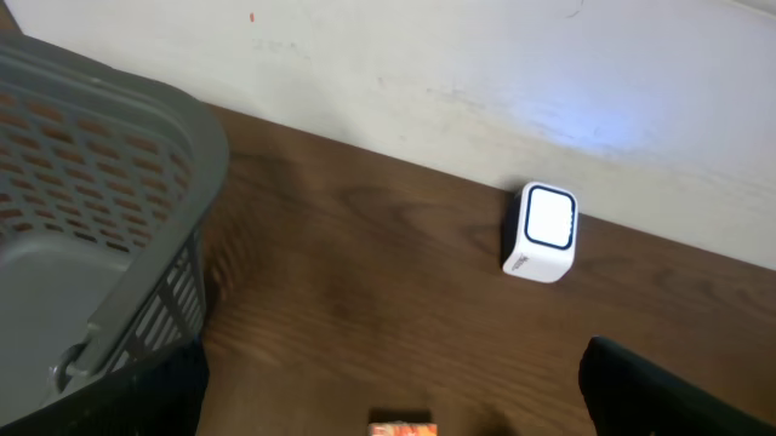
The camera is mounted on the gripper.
Work out how far the grey plastic lattice basket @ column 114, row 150 is from the camera's viewpoint.
I'd say 32.5 cm.

The grey plastic lattice basket sideways from the fingers: how far?
For the grey plastic lattice basket: 23.0 cm left.

